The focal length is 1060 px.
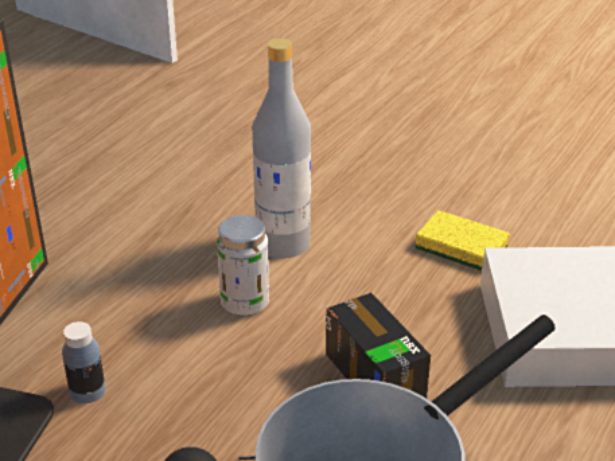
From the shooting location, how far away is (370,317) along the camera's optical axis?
48.44 inches

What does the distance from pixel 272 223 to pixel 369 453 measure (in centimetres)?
39.0

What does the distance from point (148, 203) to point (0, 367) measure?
0.380m

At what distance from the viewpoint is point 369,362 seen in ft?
3.870

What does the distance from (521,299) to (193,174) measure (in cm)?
57.8

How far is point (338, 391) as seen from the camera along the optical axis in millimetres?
1090

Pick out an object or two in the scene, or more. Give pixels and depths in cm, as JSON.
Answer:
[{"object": "sponge", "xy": [459, 239], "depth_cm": 144.1}, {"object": "box", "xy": [374, 346], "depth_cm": 119.0}]

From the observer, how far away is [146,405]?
3.990 ft

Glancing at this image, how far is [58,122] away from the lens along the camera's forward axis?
1.751 m

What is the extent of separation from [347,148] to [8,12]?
0.840 metres

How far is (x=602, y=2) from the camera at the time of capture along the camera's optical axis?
2147 mm

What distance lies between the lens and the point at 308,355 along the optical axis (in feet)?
4.220

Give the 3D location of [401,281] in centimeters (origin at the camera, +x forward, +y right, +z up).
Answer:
(140.6, 12.5, -6.8)

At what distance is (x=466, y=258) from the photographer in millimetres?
1427

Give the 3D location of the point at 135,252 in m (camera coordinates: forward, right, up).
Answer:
(1.459, -0.238, -0.030)
